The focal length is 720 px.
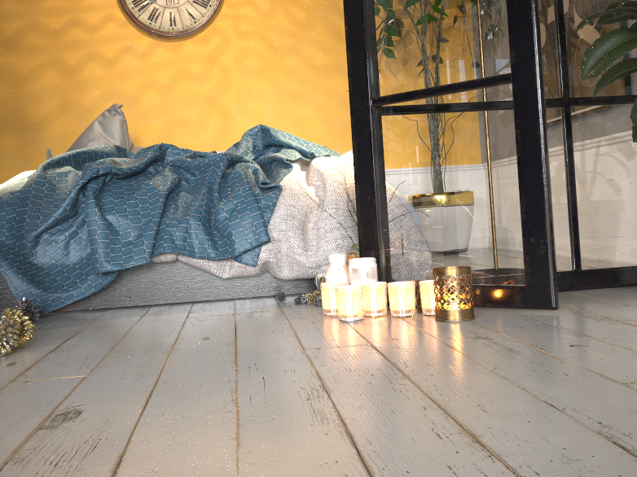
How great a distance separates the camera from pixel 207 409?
1203 millimetres

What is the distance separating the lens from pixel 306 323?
2080 mm

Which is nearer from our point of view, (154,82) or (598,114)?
(598,114)

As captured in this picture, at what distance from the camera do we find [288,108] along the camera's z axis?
4965 millimetres

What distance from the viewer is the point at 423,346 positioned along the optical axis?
1631mm

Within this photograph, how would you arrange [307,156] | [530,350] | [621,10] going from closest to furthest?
[530,350] < [621,10] < [307,156]

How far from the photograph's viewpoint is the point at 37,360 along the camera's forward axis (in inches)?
69.5

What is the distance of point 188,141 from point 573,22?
3.03m

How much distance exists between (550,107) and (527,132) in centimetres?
50

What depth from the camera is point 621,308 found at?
1.99 metres

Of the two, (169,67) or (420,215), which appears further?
(169,67)

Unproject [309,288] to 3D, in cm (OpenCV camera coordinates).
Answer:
(-3, 20, 284)

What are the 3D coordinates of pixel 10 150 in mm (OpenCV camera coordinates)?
(-2045, -582, 4753)

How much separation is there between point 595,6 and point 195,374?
1.87 metres

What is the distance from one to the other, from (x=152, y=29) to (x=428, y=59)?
3.13 m

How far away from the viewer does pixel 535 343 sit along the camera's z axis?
1.58m

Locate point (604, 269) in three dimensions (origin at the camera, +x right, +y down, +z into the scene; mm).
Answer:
(963, 105, 2442)

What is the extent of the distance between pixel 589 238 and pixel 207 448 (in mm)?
1817

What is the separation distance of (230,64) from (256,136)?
70.7 inches

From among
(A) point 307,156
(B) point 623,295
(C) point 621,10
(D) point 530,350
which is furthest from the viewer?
(A) point 307,156

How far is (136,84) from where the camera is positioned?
4838mm

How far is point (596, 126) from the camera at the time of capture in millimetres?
2440

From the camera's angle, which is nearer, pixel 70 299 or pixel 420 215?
pixel 420 215
